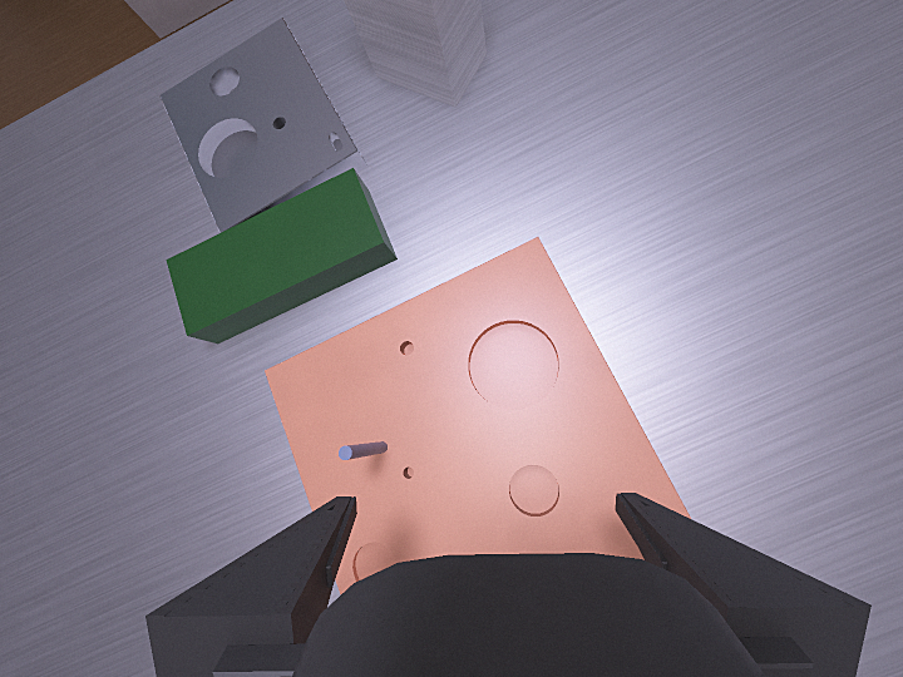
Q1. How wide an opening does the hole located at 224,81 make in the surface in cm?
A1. 1.8

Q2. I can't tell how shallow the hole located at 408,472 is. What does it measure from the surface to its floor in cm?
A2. 0.7

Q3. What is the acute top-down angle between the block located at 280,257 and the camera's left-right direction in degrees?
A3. 23

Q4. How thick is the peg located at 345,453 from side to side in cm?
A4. 0.5

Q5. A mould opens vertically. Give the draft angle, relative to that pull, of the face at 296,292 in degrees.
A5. 0

